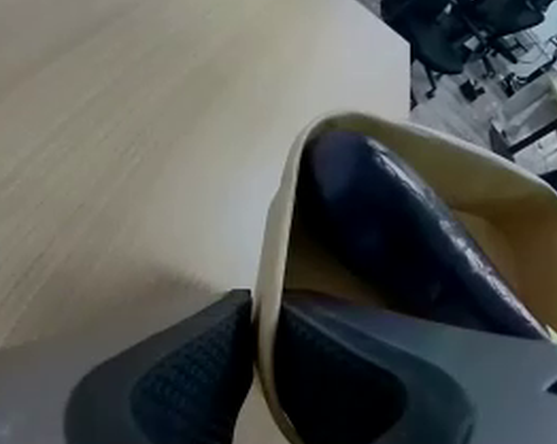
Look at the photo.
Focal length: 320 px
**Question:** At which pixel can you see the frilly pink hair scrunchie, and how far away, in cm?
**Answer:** I don't see the frilly pink hair scrunchie anywhere in the frame.

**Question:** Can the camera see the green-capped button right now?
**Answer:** No.

